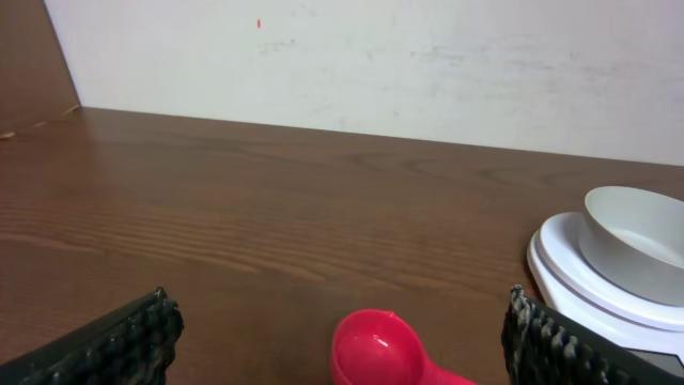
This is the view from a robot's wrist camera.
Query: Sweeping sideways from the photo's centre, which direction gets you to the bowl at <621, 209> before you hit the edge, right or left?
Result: right
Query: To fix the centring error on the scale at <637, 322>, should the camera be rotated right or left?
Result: right
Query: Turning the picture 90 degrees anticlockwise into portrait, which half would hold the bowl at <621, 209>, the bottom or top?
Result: top
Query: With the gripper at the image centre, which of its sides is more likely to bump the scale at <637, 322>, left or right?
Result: right
